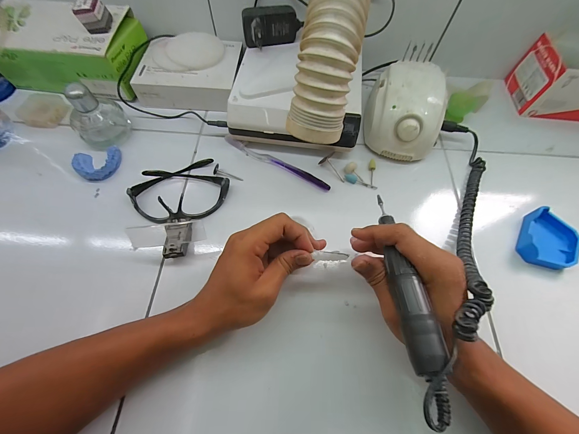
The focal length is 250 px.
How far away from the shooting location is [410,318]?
20.1cm

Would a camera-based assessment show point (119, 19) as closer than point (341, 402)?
No

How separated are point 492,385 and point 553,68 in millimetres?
487

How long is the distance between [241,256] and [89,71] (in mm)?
418

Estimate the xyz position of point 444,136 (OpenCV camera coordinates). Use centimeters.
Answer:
(26.3, -13.6, 43.3)

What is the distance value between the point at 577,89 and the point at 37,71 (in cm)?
87.9

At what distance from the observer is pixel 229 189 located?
376mm

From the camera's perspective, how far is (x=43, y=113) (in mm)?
421

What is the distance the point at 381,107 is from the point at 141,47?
422 mm

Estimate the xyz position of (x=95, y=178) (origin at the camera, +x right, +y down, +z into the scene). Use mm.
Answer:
(-285, -57, 375)

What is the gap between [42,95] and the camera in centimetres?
43.5

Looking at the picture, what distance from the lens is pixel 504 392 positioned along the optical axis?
0.211 m

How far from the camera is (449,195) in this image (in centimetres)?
38.1

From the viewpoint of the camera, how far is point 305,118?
25.8 centimetres

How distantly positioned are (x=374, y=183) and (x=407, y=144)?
7.2 centimetres

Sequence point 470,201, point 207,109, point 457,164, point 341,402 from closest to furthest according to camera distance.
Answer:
1. point 341,402
2. point 470,201
3. point 457,164
4. point 207,109

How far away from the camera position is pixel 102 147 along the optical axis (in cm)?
41.1

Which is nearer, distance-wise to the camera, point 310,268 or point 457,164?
point 310,268

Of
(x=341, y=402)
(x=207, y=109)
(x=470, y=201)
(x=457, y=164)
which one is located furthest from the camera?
(x=207, y=109)

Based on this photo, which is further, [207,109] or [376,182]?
[207,109]

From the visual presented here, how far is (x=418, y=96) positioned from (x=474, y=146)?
13.8cm

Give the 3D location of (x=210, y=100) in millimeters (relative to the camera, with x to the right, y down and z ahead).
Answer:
(-134, -198, 433)

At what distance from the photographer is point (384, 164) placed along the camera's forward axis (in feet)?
1.327
